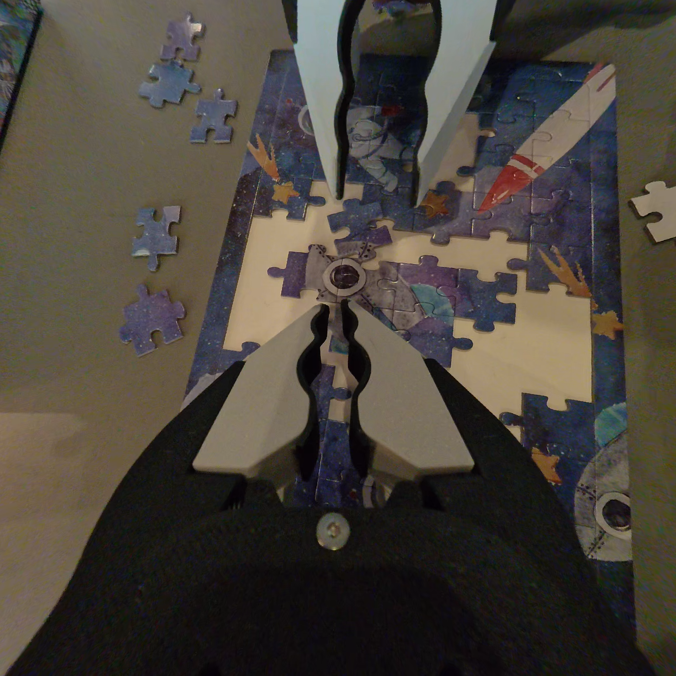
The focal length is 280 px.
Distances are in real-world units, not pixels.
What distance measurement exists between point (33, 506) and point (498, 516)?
0.694ft

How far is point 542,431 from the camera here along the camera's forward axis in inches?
5.33

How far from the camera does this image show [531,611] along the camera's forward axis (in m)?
0.042

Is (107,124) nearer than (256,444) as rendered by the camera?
No

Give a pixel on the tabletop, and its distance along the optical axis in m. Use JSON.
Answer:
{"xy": [73, 365], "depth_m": 0.157}

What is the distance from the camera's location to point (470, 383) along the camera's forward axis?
14.2 cm

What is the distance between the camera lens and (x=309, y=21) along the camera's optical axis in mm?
115

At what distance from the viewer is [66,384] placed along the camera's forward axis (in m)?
0.156

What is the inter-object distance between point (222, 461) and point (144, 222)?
0.560ft

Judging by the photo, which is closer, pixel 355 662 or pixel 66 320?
pixel 355 662

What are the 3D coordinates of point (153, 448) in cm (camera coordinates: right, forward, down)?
(-4.4, 6.8, 2.6)

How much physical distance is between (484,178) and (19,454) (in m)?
0.296

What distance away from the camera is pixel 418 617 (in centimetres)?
4.1

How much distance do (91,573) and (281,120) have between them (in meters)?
0.223

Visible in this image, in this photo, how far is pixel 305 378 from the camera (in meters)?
0.091

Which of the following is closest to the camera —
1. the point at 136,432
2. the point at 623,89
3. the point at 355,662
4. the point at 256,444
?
the point at 355,662

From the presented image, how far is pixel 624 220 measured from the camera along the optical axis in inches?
6.04

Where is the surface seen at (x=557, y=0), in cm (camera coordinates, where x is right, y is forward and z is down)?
(14.3, 18.5, -22.0)
